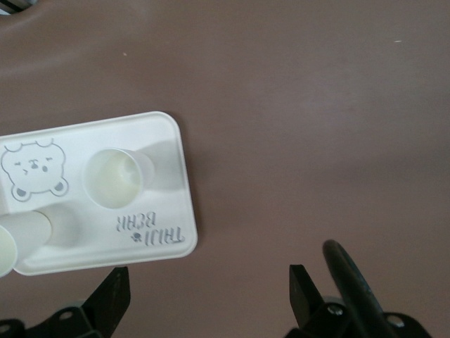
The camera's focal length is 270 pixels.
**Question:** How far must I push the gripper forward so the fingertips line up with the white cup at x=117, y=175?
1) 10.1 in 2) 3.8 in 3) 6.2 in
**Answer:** 1) 10.1 in

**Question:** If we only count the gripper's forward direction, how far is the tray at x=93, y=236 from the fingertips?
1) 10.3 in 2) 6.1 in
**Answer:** 1) 10.3 in

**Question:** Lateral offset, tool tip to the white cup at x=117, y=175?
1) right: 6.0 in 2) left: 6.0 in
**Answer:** 2) left: 6.0 in

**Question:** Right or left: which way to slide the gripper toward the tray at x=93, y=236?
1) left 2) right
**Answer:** 1) left

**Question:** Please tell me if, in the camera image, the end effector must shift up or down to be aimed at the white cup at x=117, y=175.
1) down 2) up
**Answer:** 2) up

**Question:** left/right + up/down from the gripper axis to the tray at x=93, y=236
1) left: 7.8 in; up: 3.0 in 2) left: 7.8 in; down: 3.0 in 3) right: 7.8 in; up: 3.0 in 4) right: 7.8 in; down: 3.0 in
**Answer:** 2) left: 7.8 in; down: 3.0 in

